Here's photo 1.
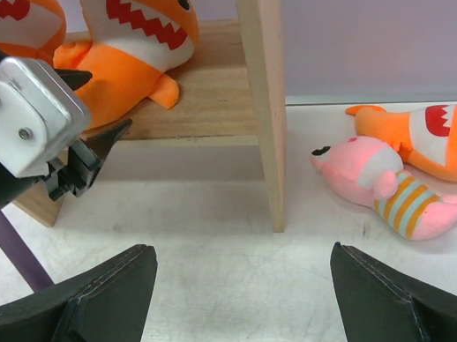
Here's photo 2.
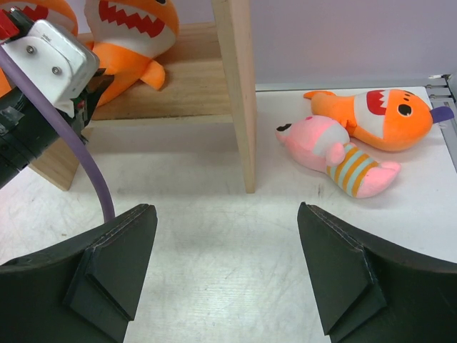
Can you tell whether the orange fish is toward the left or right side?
right
